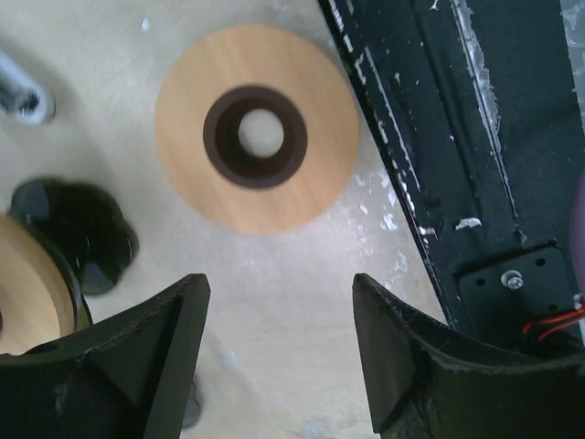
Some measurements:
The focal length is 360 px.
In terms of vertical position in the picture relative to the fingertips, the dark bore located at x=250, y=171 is further up.
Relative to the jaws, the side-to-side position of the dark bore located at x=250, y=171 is 20 millimetres left.
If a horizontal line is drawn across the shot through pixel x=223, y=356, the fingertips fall above it.
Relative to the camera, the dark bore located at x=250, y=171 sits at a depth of 221 millimetres.
